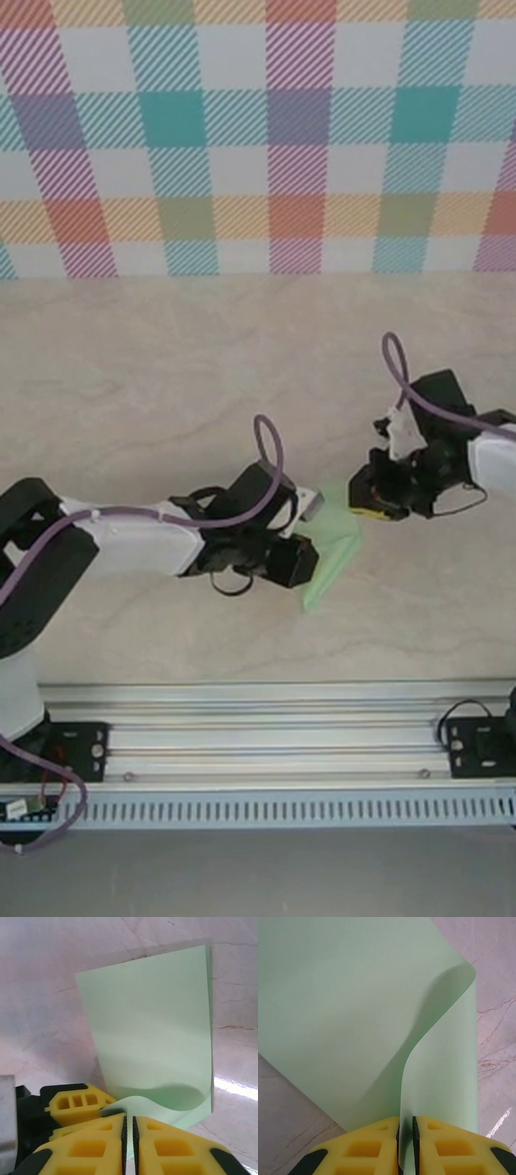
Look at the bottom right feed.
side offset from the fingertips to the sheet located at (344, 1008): 0.025 m left
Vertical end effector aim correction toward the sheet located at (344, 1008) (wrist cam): up
